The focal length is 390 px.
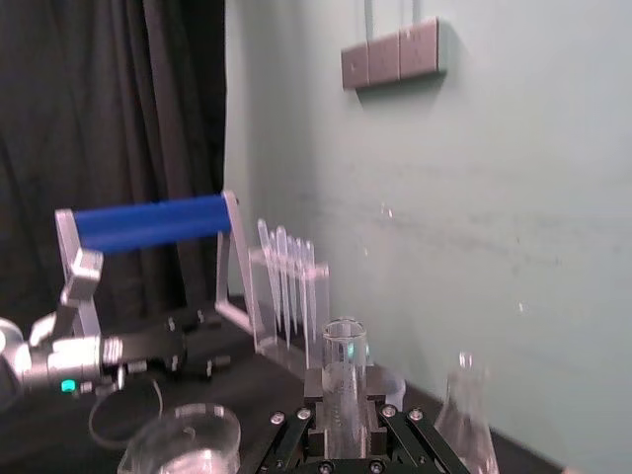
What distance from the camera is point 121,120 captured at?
1.104 m

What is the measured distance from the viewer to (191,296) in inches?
41.40

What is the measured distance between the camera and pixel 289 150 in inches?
47.92

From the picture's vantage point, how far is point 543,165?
64.9cm

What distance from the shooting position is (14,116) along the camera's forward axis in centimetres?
104.1

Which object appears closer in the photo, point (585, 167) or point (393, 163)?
point (585, 167)

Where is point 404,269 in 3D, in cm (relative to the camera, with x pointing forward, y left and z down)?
(91.7, -19.9, 6.1)

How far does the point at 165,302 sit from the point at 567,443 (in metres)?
1.029

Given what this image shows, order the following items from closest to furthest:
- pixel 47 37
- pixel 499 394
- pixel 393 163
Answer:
pixel 499 394 < pixel 393 163 < pixel 47 37

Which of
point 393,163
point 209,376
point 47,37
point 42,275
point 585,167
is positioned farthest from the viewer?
point 42,275

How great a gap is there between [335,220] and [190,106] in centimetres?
48.5

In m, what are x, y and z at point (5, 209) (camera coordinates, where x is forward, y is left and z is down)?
(1.066, 0.870, -0.093)

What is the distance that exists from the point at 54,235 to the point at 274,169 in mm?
685

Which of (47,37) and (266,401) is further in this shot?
(47,37)

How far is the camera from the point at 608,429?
2.046 ft

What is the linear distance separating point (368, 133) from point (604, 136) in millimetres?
492

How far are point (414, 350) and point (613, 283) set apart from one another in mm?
447

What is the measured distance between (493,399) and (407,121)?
1.994ft

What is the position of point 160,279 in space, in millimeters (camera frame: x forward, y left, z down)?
(1138, 467, 108)

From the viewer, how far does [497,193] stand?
2.356 ft

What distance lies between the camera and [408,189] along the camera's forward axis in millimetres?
877

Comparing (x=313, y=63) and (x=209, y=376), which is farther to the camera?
(x=313, y=63)

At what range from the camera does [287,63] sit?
3.796 ft
